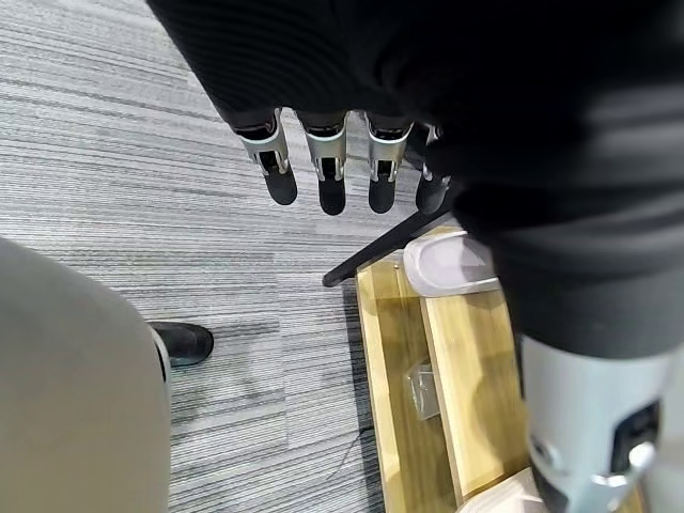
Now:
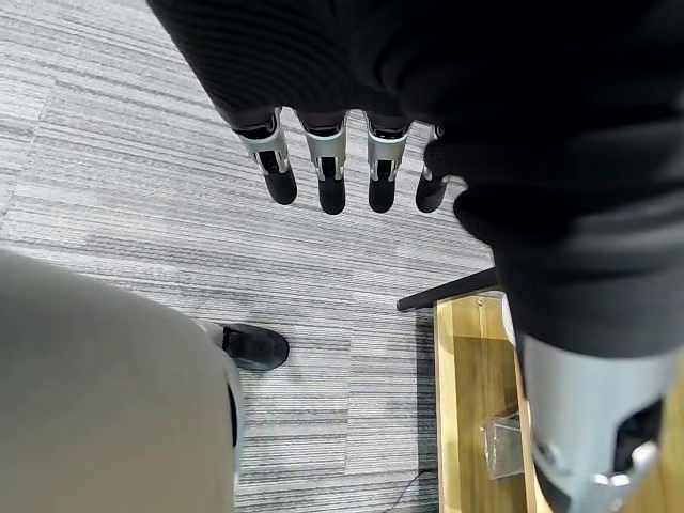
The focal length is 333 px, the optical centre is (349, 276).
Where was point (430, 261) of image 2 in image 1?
[350, 235]
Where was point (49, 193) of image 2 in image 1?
out of view
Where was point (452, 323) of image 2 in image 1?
[373, 288]
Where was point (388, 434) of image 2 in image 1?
[327, 403]
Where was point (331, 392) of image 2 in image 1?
[265, 374]
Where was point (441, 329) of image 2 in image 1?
[364, 296]
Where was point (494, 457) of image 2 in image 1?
[421, 401]
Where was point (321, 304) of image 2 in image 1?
[243, 290]
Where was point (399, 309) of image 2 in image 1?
[324, 284]
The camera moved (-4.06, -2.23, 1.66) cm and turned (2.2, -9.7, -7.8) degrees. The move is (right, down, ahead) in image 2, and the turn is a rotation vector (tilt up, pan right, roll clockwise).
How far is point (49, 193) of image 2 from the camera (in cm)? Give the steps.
Same point in image 1: out of view, so can't triangulate
Estimated depth ≈ 52.3 cm
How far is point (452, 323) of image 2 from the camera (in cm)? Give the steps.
Same point in image 1: (373, 288)
Lens distortion: small
Corrected for the turn = (373, 288) rotated by (-2.2, 9.7, 7.8) degrees = (428, 308)
Parallax in x = 428 − 452 = -24 px
Pixels from centre = 428 − 349 = 79 px
Depth = (focal length × move right − pixels from centre × move ahead) ÷ parallax = (333 × (-4.06) − 79 × 1.66) ÷ (-24) = (-1351.98 − 131.14) ÷ (-24) = -1483.12 ÷ (-24) = 61.8 cm
